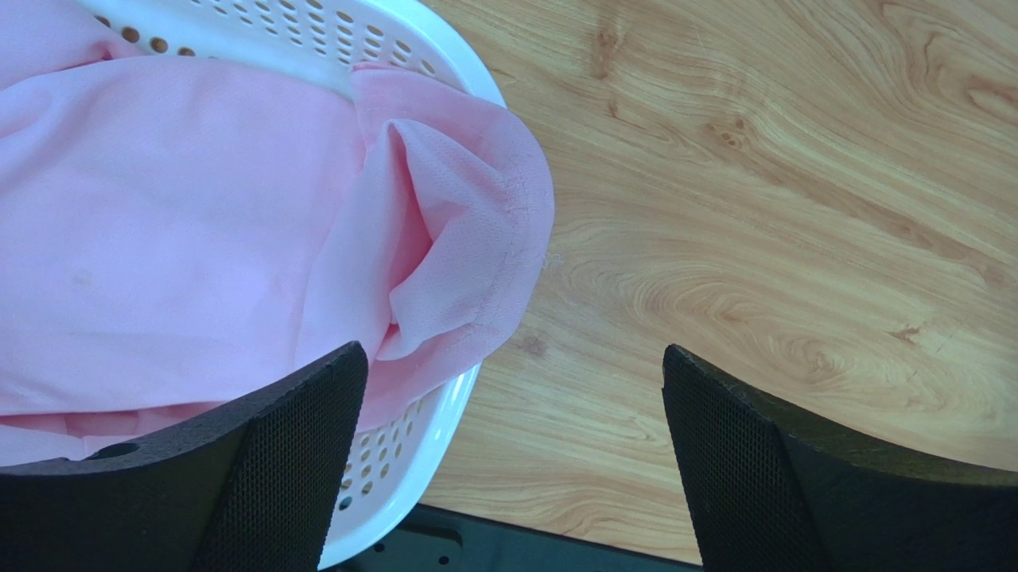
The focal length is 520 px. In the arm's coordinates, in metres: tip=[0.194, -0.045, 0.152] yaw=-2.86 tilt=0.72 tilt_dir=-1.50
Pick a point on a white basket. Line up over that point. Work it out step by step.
White basket: at (302, 38)
Going straight down, the gripper lands at: (494, 323)
Offset right in the picture: about -0.076 m
Offset up in the picture: about 0.115 m
Picture right, in the arm's axes = (cos(yaw), sin(yaw)) = (cos(-2.86), sin(-2.86)) = (-0.961, -0.278)
Picture up, in the arm's axes = (-sin(yaw), cos(yaw)) = (0.278, -0.961)
Move = offset right * picture right + offset up * picture up = -0.076 * (-0.961, -0.278) + 0.115 * (0.278, -0.961) = (0.105, -0.089) m
Goal = tip + move = (0.194, -0.045) + (0.105, -0.089) = (0.299, -0.134) m
Distance to move = sqrt(0.105^2 + (-0.089)^2) = 0.138 m
Lined up to begin with (within 0.02 m)? 0.138 >= 0.02, so no
